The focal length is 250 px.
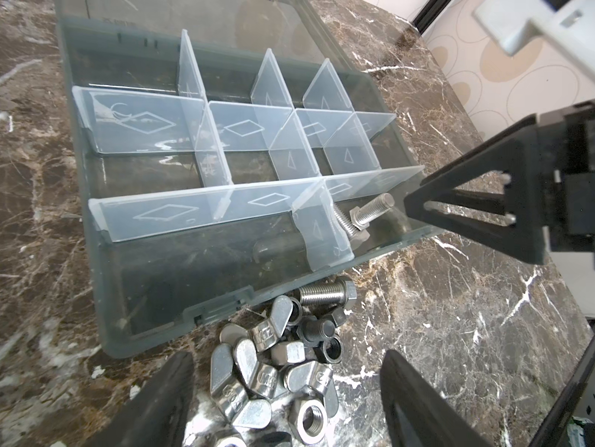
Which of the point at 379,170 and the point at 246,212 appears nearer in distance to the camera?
the point at 246,212

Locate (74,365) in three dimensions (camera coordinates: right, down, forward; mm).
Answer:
(-124, 73, 133)

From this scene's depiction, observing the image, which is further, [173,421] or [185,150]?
[185,150]

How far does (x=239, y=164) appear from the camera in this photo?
9.10 inches

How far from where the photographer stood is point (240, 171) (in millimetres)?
229

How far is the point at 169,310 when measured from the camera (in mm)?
163

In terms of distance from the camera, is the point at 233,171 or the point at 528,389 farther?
the point at 528,389

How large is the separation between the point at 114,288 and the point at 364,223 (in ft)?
0.715

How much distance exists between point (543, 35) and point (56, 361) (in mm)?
297

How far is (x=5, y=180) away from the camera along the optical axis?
146 mm

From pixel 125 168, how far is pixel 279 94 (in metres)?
0.137

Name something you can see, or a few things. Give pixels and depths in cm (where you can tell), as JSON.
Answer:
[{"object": "organizer box", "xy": [104, 278]}, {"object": "loose nuts", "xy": [308, 418], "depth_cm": 17.8}]

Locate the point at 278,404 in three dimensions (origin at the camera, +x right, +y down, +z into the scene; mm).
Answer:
(-14, 119, 176)

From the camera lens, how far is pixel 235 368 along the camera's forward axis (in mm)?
163

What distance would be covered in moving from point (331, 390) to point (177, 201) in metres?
0.167

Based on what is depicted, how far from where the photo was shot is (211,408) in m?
0.157

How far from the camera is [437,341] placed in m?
0.273

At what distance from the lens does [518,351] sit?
0.335m
